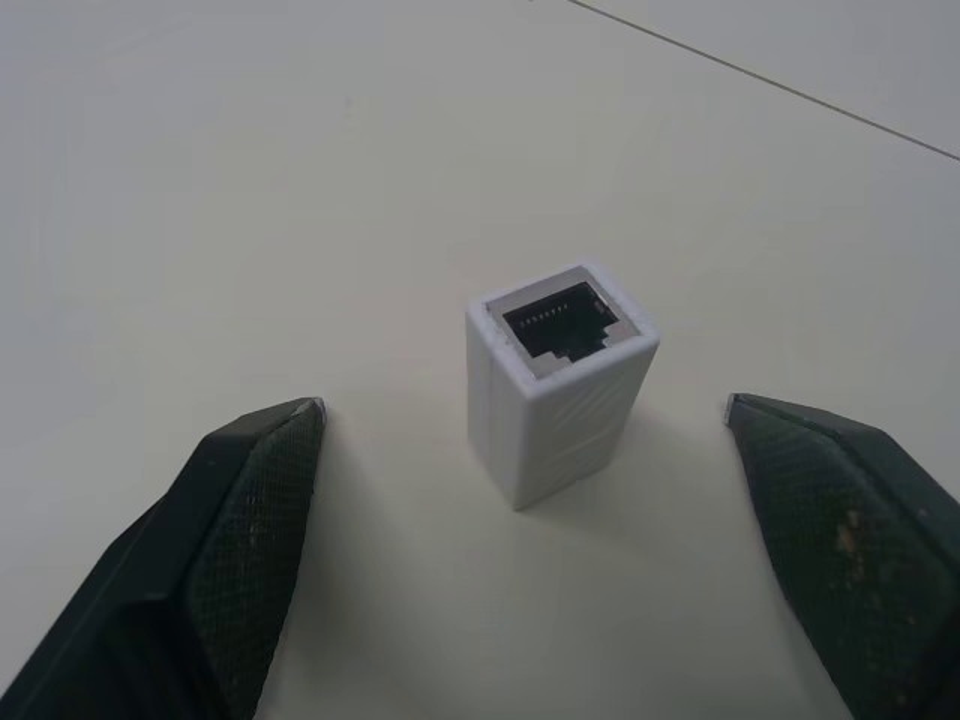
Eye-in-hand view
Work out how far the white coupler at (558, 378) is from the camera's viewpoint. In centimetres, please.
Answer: About 7.2 centimetres
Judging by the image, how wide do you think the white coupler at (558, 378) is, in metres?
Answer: About 0.031 metres
